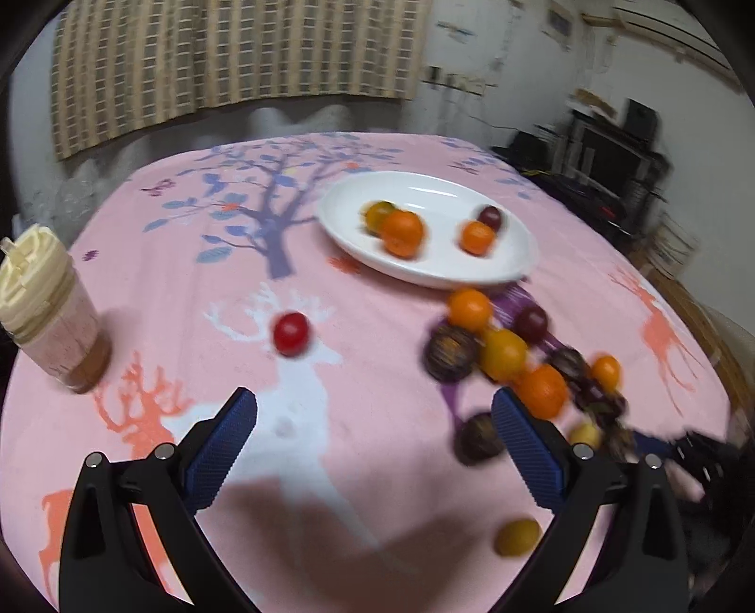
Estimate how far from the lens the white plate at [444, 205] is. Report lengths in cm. 38.4
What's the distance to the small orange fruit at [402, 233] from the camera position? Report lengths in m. 0.258
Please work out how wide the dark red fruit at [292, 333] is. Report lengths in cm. 2.6
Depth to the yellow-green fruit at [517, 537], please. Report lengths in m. 0.106
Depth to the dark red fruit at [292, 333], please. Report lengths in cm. 19.2
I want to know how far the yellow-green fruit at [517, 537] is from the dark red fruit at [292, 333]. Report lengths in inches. 7.5
